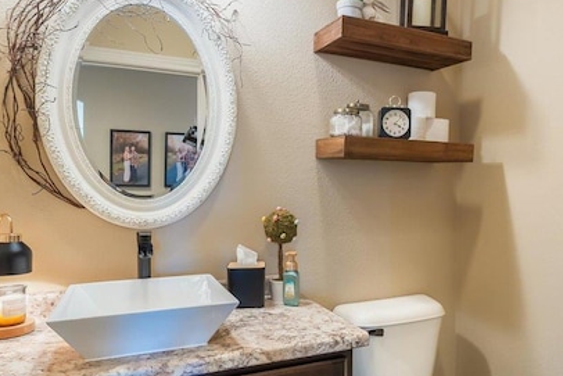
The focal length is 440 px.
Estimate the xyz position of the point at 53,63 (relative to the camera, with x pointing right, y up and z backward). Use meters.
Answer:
(-0.73, 0.41, -1.52)

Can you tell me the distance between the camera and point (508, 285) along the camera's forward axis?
1.81 meters

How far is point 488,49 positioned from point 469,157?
0.52 meters

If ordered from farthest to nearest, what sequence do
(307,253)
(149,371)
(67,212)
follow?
1. (307,253)
2. (67,212)
3. (149,371)

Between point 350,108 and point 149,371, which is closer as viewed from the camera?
point 149,371

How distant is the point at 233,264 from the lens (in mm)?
1651

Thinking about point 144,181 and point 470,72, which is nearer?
point 144,181

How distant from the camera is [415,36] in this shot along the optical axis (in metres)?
1.77

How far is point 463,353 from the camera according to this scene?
6.82 ft

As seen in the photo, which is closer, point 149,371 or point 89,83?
point 149,371

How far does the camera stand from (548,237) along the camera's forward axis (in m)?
1.63

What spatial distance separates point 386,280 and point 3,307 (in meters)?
1.45

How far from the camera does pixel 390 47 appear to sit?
1.77 m

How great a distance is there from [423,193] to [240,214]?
35.8 inches

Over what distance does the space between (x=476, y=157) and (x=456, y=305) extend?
76 centimetres

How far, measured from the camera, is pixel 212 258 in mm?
1734

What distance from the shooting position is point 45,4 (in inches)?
59.9

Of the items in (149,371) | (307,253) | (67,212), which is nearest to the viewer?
(149,371)

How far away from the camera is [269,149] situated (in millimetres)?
1798

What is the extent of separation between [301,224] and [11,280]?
3.37 feet

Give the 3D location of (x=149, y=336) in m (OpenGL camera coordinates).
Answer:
(-0.34, -0.39, -1.20)

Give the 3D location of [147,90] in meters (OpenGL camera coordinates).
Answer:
(-0.48, 0.35, -1.66)

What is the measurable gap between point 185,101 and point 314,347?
1009 mm
